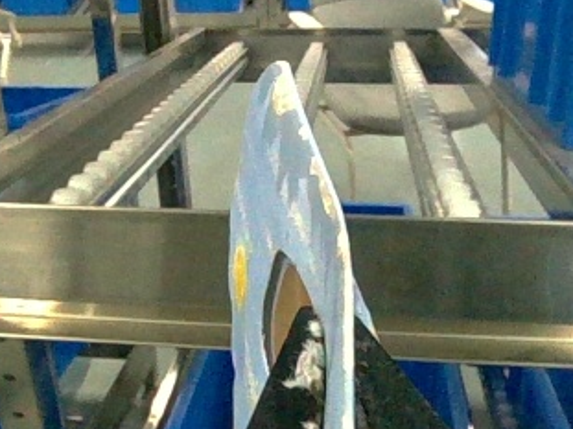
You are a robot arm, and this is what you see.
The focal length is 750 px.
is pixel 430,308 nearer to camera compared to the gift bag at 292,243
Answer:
Nope.
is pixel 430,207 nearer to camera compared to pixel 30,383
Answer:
Yep.
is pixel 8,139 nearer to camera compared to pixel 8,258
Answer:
Nope.
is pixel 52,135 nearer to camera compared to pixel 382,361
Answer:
Nope.
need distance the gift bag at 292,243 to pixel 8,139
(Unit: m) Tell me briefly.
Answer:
A string stretched from the gift bag at 292,243 to pixel 8,139 would measure 0.589 m.
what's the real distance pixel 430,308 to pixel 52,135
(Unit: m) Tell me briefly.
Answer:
Going straight from pixel 430,308 to pixel 52,135 covers 0.429 m.
